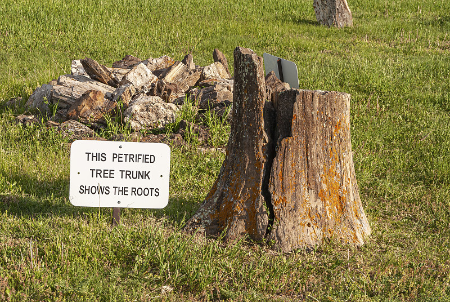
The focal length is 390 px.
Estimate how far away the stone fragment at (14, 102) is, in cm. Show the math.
Opposite edges: (4, 104), (22, 101)
True size: about 29.7 cm
Size in the image = sqrt((22 - 4)^2 + (104 - 101)^2) = 18 px
Depth = focal length * true size / size in the image = 390 * 29.7 / 18 = 643.5 cm
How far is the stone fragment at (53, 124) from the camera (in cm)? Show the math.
Opposite edges: (45, 123), (60, 124)
True size: about 20.6 cm
Size in the image = sqrt((60 - 45)^2 + (124 - 123)^2) = 15 px
Depth = focal length * true size / size in the image = 390 * 20.6 / 15 = 535.6 cm
